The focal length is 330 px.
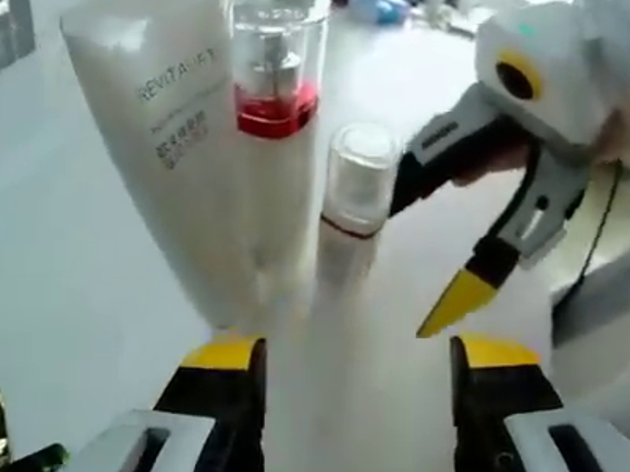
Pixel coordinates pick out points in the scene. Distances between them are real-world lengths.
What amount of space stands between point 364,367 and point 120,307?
0.543 ft

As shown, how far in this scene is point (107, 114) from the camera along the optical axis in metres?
0.065

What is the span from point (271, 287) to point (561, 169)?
189 millimetres

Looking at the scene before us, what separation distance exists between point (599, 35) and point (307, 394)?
0.761ft

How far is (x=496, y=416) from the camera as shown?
64mm

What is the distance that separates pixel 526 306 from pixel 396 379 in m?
0.121

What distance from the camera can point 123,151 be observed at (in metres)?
0.075

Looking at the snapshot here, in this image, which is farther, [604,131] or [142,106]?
[604,131]

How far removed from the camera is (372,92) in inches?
16.25

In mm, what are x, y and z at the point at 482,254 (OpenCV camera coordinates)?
(85, 11, 156)

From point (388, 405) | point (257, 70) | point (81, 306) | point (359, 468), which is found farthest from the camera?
point (81, 306)

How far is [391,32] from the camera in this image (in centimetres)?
62.8

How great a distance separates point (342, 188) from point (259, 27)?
72 mm

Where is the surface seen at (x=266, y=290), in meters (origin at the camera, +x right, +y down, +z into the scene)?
(-0.032, 0.036, 0.218)

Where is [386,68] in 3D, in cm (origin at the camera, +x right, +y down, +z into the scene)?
(11.1, -26.5, 47.4)

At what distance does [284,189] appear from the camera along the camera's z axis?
0.154m

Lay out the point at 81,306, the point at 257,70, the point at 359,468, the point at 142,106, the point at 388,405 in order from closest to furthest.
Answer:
the point at 142,106 < the point at 257,70 < the point at 359,468 < the point at 388,405 < the point at 81,306

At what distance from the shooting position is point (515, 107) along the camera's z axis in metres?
0.141

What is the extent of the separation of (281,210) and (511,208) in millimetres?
119

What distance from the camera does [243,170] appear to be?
131 millimetres

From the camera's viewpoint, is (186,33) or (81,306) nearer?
(186,33)

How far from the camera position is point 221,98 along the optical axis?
0.099m

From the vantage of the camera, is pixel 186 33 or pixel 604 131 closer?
pixel 186 33
